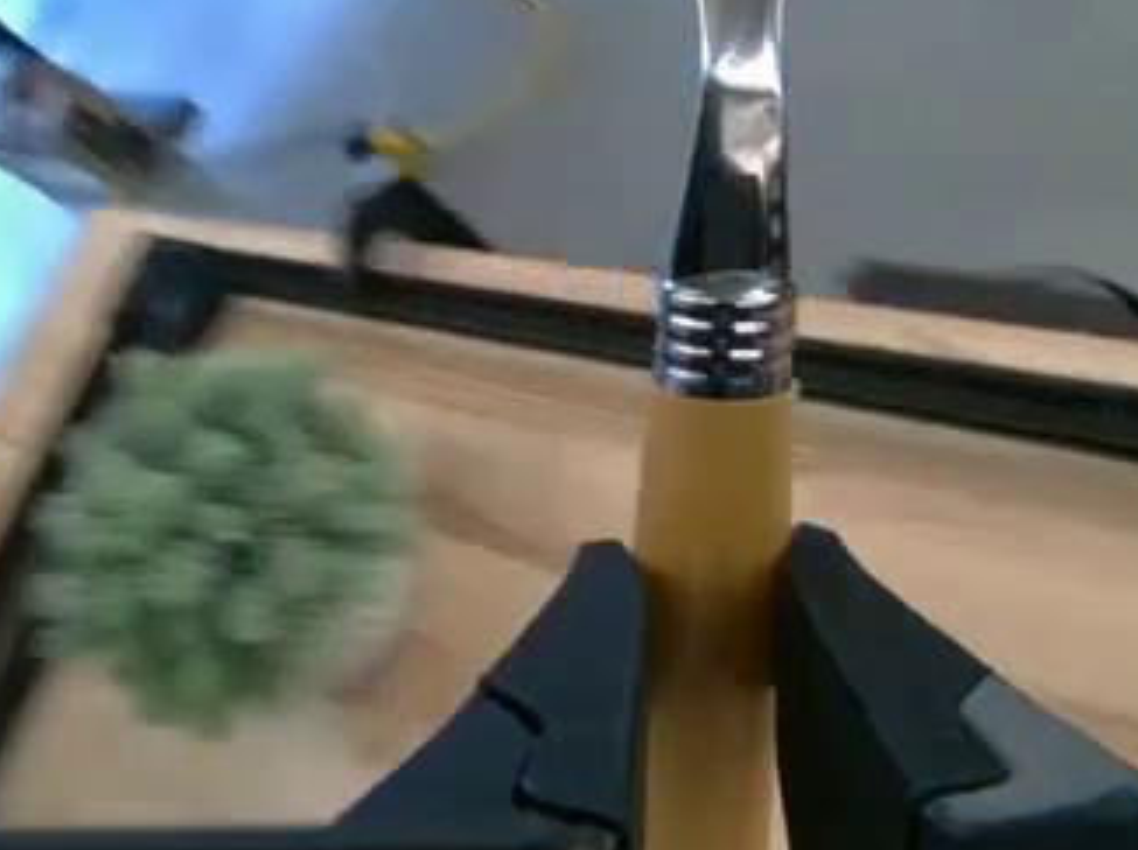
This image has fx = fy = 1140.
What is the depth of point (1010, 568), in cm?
39.5
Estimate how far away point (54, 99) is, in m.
2.227
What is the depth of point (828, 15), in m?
1.680
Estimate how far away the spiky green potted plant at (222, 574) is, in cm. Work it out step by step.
Physical size ≈ 14.4 cm
Opposite edges: (222, 355), (222, 729)
Size in pixels = 729 − 355 = 374 px
Depth = focal length × physical size ÷ size in pixels = 1140 × 14.4 ÷ 374 = 43.9 cm
